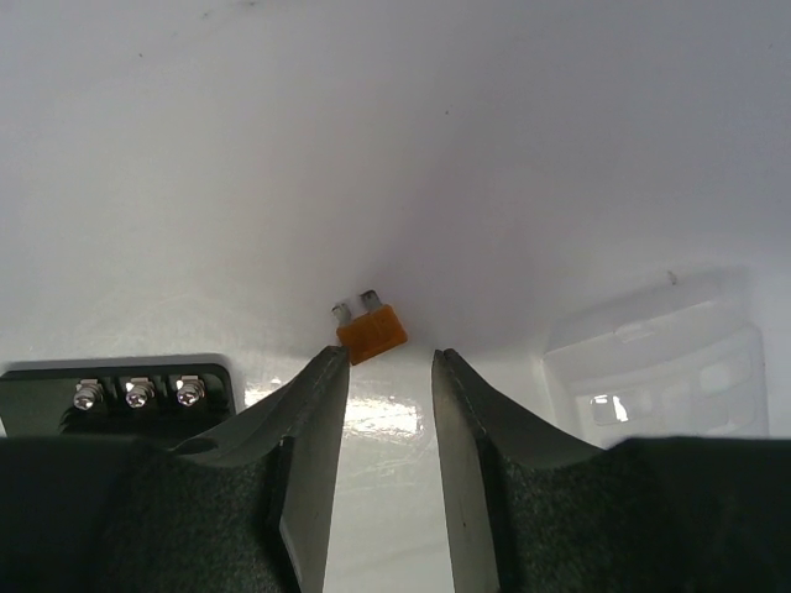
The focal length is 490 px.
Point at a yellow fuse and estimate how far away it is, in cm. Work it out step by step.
Position in the image: (372, 334)
Endpoints: (339, 339), (393, 312)
Span in pixels = sqrt((393 - 339)**2 + (339 - 312)**2) = 60 px
Real span ~ 1.8 cm
Depth = focal length * real span / span in pixels = 490 * 1.8 / 60 = 14.7 cm
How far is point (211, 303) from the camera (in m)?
0.143
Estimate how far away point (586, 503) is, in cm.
4.2
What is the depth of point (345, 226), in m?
0.137
